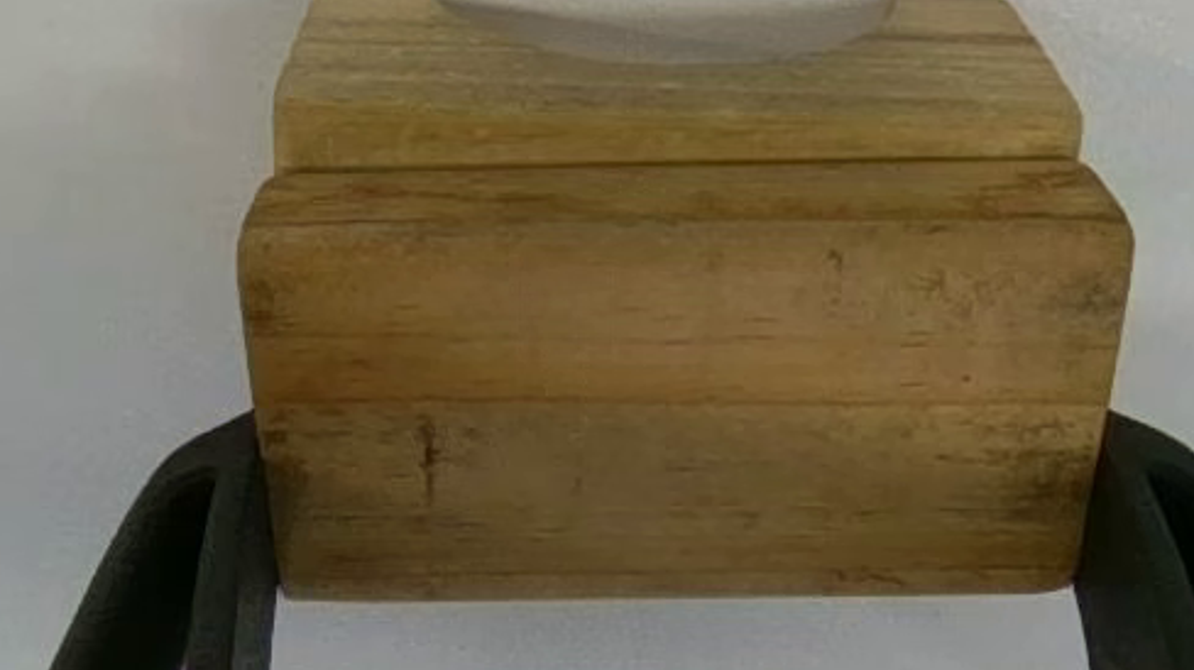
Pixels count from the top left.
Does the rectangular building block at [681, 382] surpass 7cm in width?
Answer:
no
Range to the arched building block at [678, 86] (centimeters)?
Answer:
12.7cm
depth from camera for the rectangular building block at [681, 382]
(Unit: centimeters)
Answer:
12.4cm
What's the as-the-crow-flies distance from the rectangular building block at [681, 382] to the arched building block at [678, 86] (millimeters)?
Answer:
24mm
